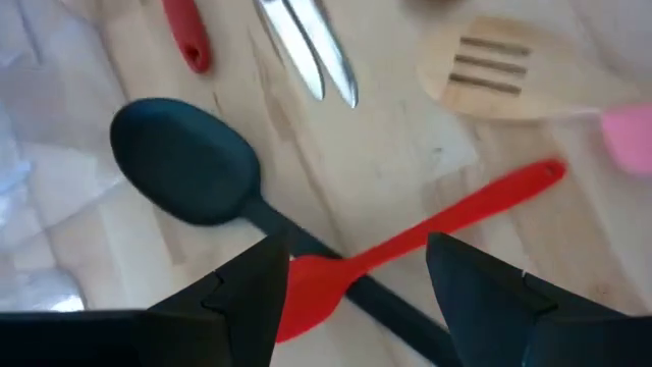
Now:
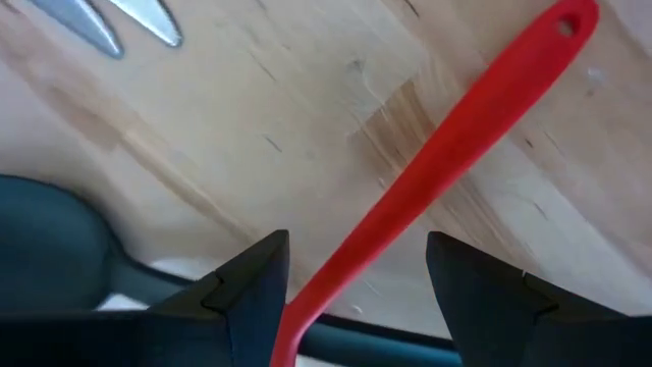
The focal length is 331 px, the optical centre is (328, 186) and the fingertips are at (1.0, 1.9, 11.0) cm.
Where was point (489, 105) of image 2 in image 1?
[502, 193]
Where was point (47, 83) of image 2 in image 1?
[274, 96]
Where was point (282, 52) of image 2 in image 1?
[404, 131]
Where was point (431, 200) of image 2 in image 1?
[455, 228]
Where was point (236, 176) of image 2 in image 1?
[348, 182]
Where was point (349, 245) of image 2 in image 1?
[395, 241]
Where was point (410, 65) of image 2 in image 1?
[467, 161]
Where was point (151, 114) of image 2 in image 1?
[319, 133]
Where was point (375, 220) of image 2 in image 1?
[415, 232]
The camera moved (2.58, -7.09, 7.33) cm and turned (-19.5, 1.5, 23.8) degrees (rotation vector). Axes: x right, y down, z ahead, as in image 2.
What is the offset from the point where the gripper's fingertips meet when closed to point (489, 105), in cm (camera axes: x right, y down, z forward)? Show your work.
Same point in image 1: (502, 193)
Lens distortion: small
With the camera's turn undone = (502, 193) rotated by (19.5, -1.5, -23.8) degrees = (469, 4)
Shift in y = 4 − 105 = -101 px
Pixels from centre = 4 − 186 = -182 px
Depth = (focal length × move down − pixels from centre × move ahead) / shift = (331 × (-7.09) − (-182) × 7.33) / (-101) = (-2346.79 − (-1334.06)) / (-101) = -1012.73 / (-101) = 10.0 cm
Right of the camera = (x − centre x) × depth / focal length = (489 − 328) × 10.0 / 331 = 4.9 cm
Down from the camera = (y − centre y) × depth / focal length = (105 − 186) × 10.0 / 331 = -2.4 cm
From the fingertips = (right, down, depth) − fingertips = (4.9, -2.4, 10.0) − (1.0, 1.9, 11.0) = (3.9, -4.3, -1.0) cm
Would the fingertips close on that exact spot? no
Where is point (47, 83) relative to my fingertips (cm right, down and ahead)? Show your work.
Same point in image 1: (274, 96)
Lens distortion: small
With the camera's turn undone = (274, 96) rotated by (19.5, -1.5, -23.8) degrees = (194, -1)
Shift in x = 194 − 47 = 147 px
Pixels from centre = 194 − 328 = -134 px
Depth = (focal length × move right − pixels from centre × move ahead) / shift = (331 × 2.58 − (-134) × 7.33) / 147 = (853.98 − (-982.22)) / 147 = 1836.2 / 147 = 12.5 cm
Right of the camera ≈ -10.8 cm
Down from the camera ≈ -4.0 cm
From the fingertips = (right, down, depth) − fingertips = (-10.8, -4.0, 12.5) − (1.0, 1.9, 11.0) = (-11.8, -5.9, 1.5) cm
Would the fingertips close on that exact spot? no
